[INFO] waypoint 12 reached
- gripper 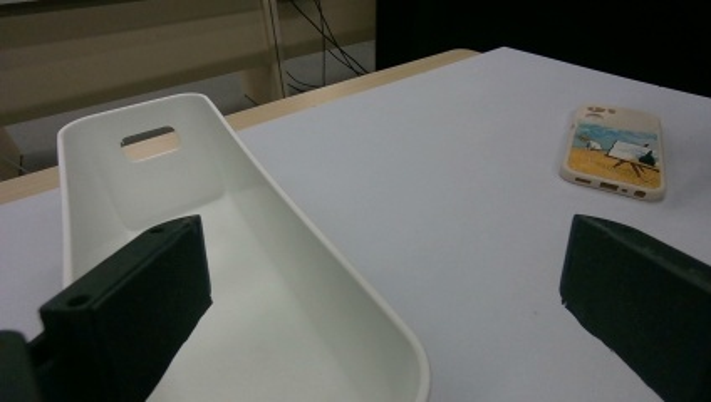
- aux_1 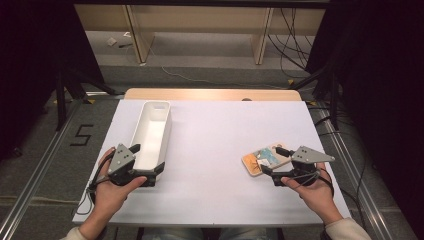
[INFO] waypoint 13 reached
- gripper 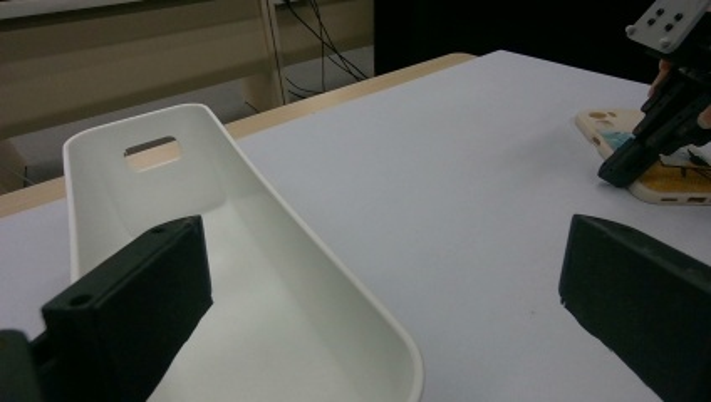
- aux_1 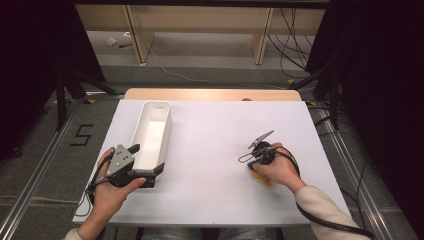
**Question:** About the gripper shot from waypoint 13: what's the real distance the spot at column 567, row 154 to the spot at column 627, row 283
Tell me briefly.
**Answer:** Best guess: 35.6 centimetres.

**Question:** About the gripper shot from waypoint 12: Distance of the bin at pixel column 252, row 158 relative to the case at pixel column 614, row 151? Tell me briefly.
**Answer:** Just about 34.1 centimetres.

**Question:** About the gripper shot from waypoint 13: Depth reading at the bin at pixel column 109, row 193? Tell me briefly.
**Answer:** Approximately 28.4 centimetres.

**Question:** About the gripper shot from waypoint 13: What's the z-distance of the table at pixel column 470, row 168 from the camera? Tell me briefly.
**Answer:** Approximately 36.8 centimetres.

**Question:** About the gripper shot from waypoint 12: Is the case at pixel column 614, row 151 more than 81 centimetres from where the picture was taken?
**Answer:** nope

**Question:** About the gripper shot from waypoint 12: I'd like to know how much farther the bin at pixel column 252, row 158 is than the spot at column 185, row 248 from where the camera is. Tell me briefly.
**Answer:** Roughly 12.5 centimetres.

